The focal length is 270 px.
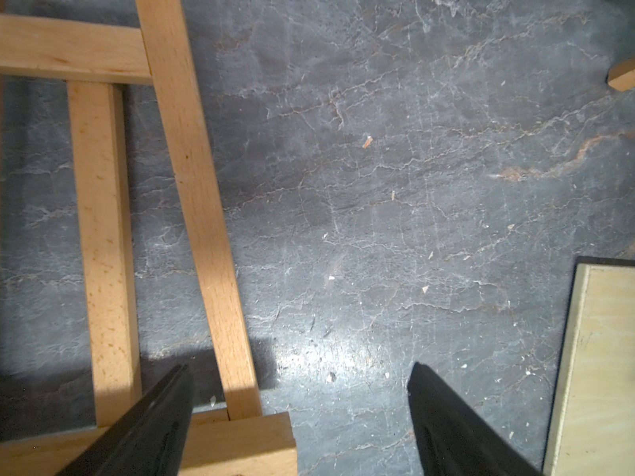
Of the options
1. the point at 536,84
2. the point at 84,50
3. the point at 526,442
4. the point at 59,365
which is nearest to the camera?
the point at 84,50

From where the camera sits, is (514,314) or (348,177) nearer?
(348,177)

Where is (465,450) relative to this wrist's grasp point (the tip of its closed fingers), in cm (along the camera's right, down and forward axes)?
(4.2, 0.0, -2.9)

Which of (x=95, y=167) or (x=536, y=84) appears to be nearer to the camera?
(x=95, y=167)

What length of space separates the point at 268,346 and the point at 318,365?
0.128 ft

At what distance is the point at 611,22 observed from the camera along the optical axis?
0.760 ft

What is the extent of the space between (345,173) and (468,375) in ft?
0.612

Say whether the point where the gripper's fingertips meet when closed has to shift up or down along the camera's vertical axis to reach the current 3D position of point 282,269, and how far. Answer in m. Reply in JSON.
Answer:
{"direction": "up", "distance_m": 0.029}

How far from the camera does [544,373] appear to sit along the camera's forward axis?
25.7 centimetres

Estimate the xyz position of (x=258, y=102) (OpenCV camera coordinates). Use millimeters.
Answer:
(-36, -77, 155)

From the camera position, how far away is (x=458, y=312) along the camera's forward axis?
0.722 ft

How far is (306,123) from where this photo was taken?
6.52 inches

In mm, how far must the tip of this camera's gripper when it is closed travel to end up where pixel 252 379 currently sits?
67

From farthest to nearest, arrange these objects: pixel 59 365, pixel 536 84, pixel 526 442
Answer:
1. pixel 526 442
2. pixel 536 84
3. pixel 59 365

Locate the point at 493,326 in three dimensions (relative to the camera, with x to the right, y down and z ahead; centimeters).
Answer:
(14.3, 6.8, 23.2)

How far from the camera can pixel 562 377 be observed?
0.258 meters

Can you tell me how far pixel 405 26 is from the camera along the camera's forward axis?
0.582 ft

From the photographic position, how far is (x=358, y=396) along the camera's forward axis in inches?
7.92

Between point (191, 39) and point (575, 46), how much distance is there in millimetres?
290

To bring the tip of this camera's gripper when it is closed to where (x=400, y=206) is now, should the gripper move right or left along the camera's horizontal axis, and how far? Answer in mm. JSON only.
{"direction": "right", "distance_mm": 65}

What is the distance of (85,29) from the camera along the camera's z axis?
0.334 ft

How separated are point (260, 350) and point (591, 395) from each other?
312 mm

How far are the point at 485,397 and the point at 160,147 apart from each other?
0.304m

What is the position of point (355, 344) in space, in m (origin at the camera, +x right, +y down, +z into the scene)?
(0.027, 0.071, 0.195)

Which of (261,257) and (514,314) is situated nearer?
(261,257)

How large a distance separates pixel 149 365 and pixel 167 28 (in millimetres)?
168

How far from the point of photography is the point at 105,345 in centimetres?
13.3
